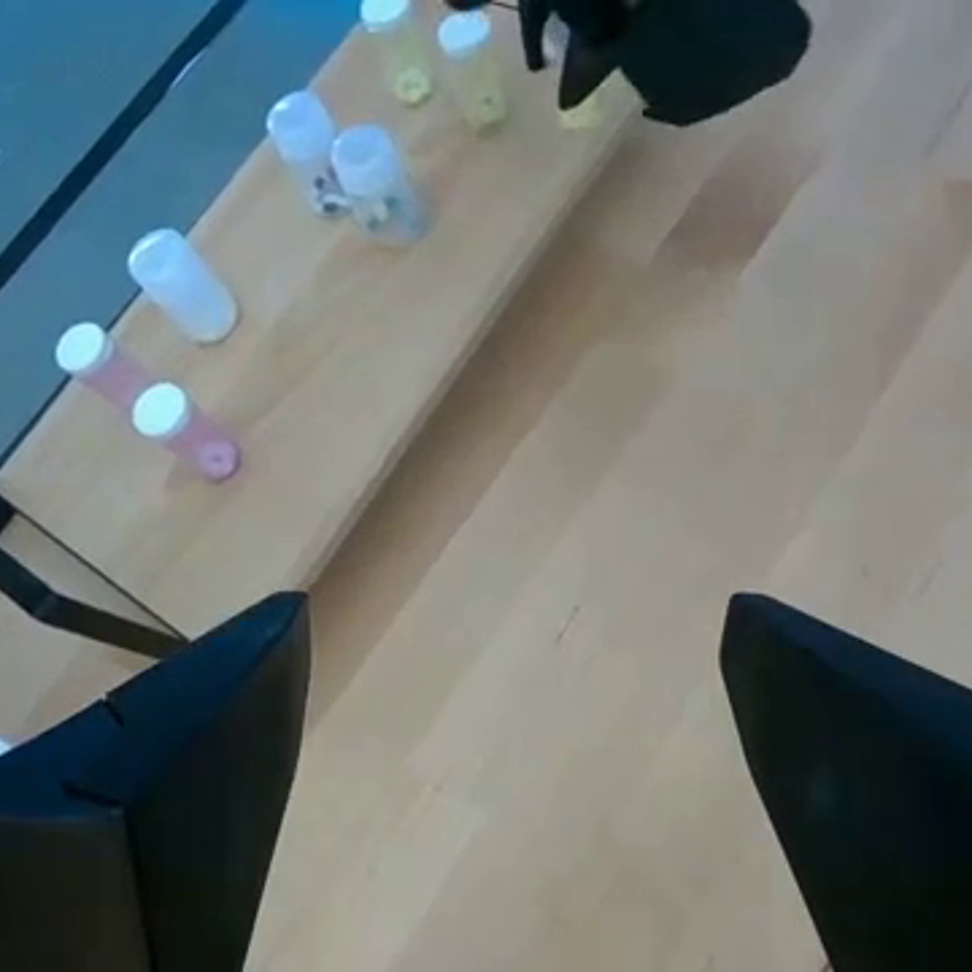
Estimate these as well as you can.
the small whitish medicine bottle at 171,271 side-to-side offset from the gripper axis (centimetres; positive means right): -14
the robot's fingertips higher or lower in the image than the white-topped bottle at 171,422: lower
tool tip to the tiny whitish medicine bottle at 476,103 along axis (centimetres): 42
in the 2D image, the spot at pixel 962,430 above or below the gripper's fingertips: above
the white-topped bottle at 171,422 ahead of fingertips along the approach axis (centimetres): 29
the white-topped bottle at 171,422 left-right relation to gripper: left
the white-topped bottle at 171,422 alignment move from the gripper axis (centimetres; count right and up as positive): [-13, -5]
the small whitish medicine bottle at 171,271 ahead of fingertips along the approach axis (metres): 0.35
